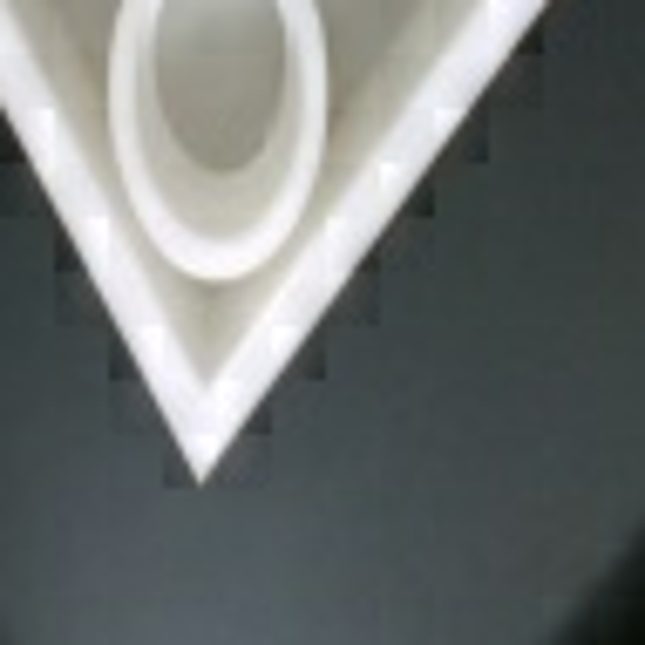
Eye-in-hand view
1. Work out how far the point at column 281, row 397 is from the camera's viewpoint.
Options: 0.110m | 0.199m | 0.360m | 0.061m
0.199m
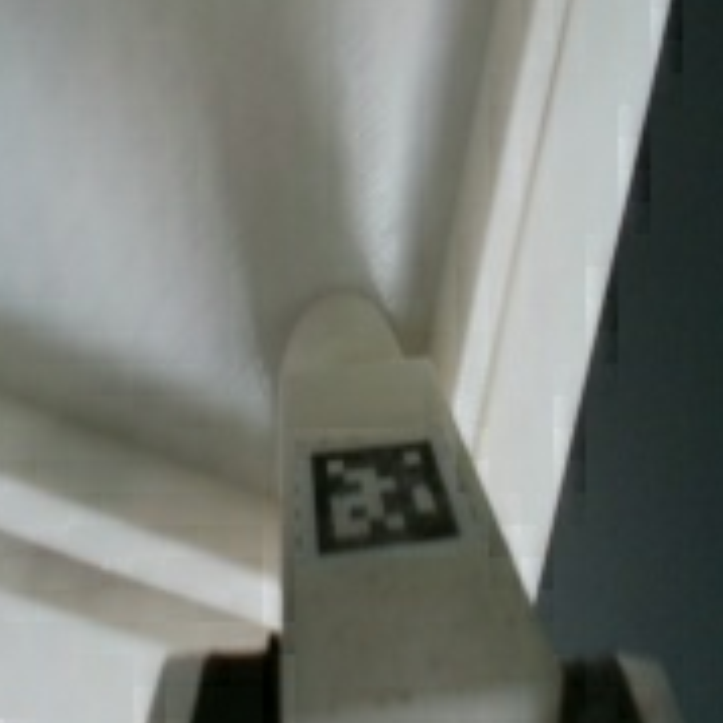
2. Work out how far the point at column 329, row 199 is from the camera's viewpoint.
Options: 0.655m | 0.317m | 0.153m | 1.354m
0.153m
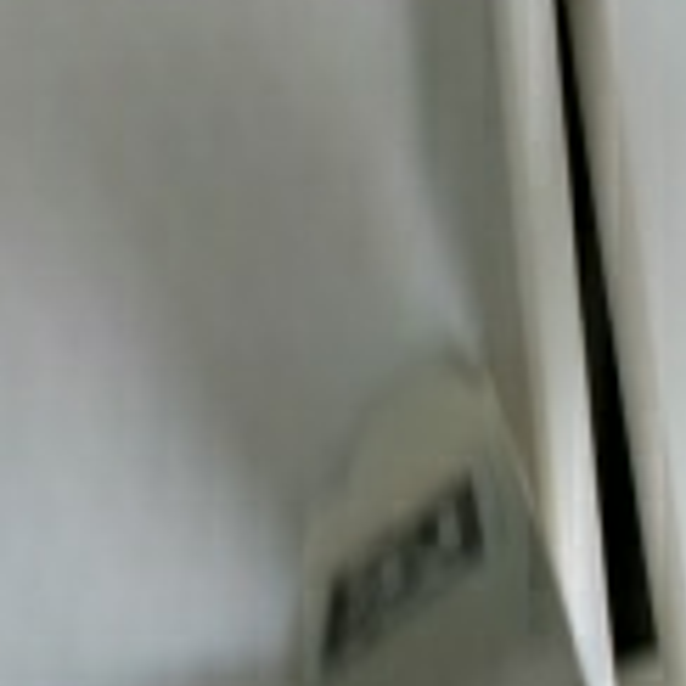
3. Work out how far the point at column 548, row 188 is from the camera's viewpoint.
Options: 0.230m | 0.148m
0.148m
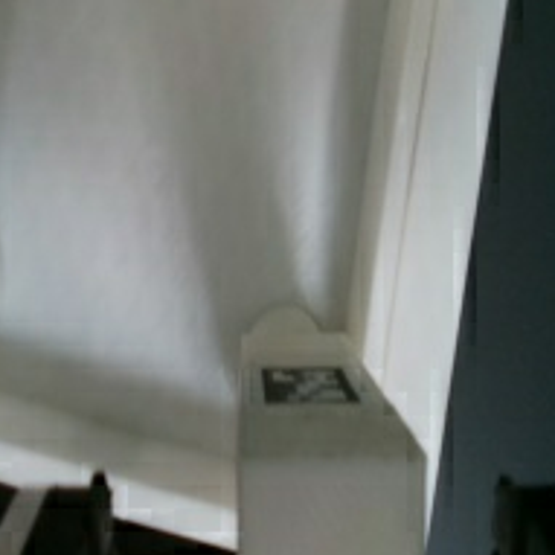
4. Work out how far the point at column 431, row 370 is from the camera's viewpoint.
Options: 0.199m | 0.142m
0.142m
